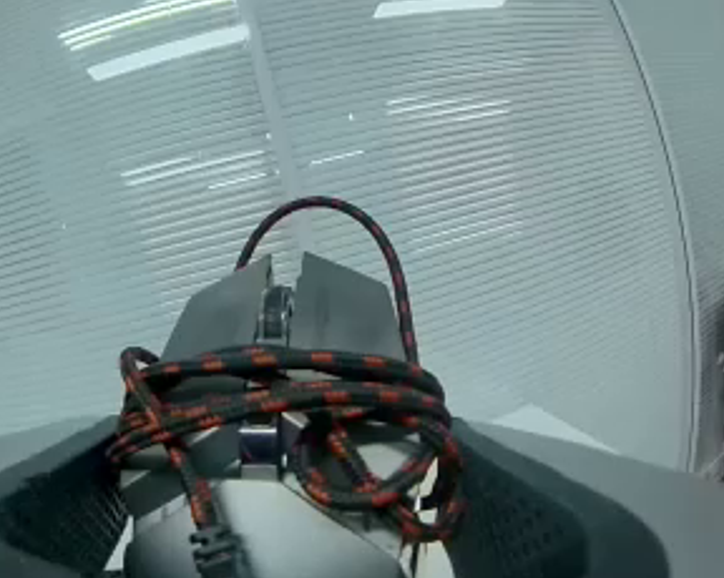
nearest to cam (the point at [101, 147]|the point at [536, 76]): The point at [101, 147].
measured depth of the point at [192, 99]: 72.7 centimeters.
the point at [152, 159] / the point at [536, 76] distance: 103.9 centimeters.
